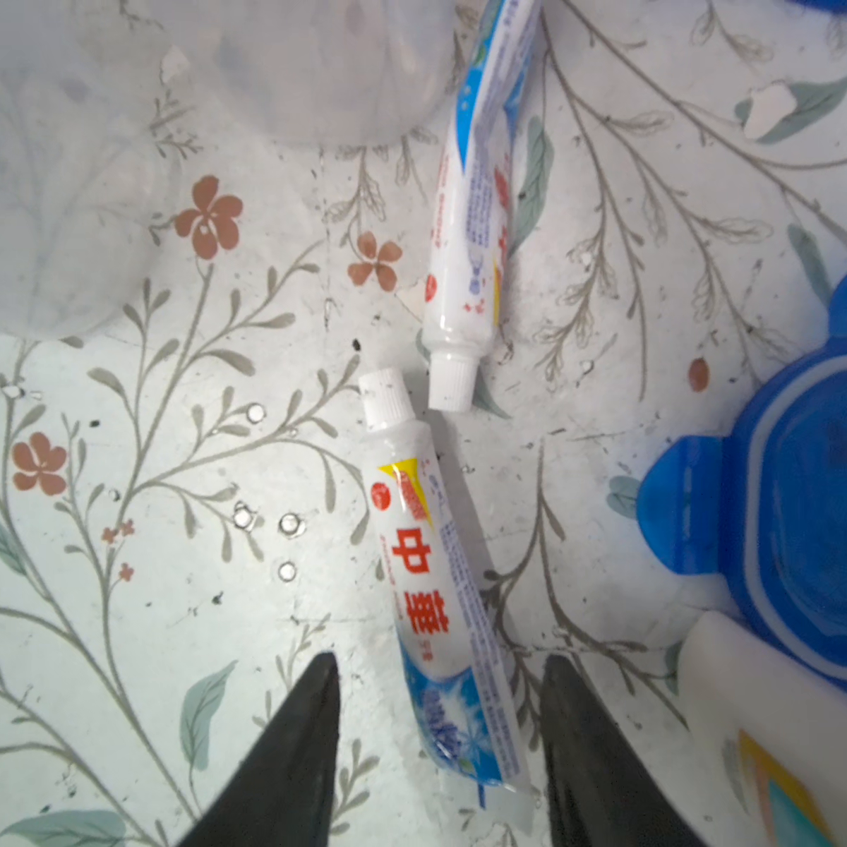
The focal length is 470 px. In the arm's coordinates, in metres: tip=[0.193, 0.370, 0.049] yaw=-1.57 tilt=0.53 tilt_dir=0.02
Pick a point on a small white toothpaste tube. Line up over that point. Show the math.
Small white toothpaste tube: at (428, 572)
Going straight down, the gripper lands at: (443, 650)
Offset right in the picture ~ -0.003 m
Offset up in the picture ~ 0.018 m
Picture right, in the arm's axes = (cos(yaw), sin(yaw)) = (cos(-1.57), sin(-1.57)) = (0.001, -1.000)
Picture up, in the arm's axes = (-sin(yaw), cos(yaw)) = (1.000, 0.001)
Move = offset right * picture right + offset up * picture up = -0.003 * (0.001, -1.000) + 0.018 * (1.000, 0.001) = (0.018, 0.003) m
Target = tip + move = (0.193, 0.370) + (0.018, 0.003) = (0.211, 0.373) m
Distance to move = sqrt(0.018**2 + 0.003**2) = 0.018 m
Lined up to begin with (within 0.02 m)? 0.018 < 0.02, so yes
